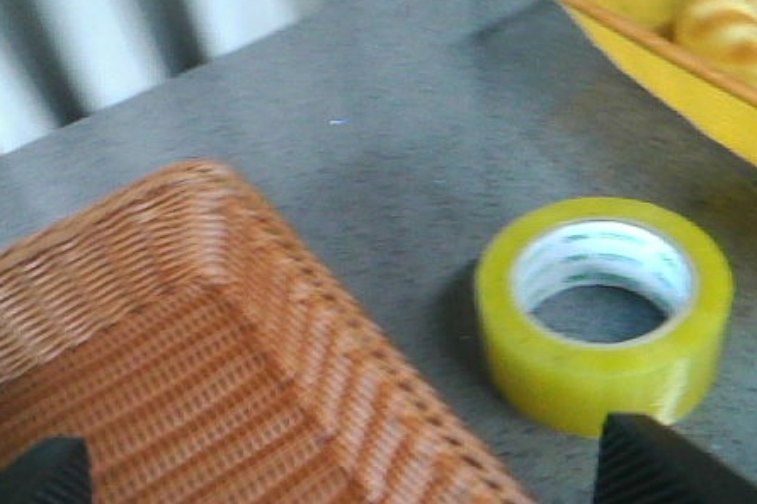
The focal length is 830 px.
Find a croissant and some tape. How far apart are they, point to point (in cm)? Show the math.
Croissant: pixel (725, 21), depth ≈ 52.9 cm
Tape: pixel (638, 247), depth ≈ 41.5 cm
Gap across the image ≈ 17.1 cm
Depth gap = 52.9 - 41.5 = 11.4 cm
Total distance = √(gap across the image² + depth gap²) = √(17.1² + 11.4²) = 20.6 cm
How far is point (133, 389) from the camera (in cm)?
44.2
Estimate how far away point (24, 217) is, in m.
0.594
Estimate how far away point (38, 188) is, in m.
0.615
